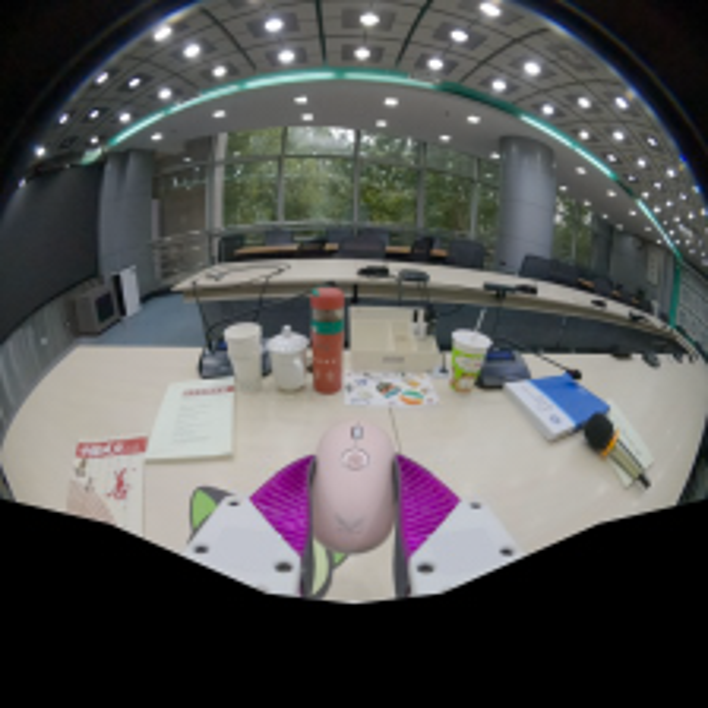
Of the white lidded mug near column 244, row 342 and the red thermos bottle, the red thermos bottle is taller.
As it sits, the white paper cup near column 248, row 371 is 0.086 meters tall.
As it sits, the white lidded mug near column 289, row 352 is 0.122 meters tall.
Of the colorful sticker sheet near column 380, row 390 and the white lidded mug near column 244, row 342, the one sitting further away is the colorful sticker sheet.
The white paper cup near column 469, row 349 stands 0.134 meters high.
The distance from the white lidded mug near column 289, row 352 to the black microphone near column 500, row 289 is 1.616 meters.
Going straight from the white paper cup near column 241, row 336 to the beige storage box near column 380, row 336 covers 0.350 meters.
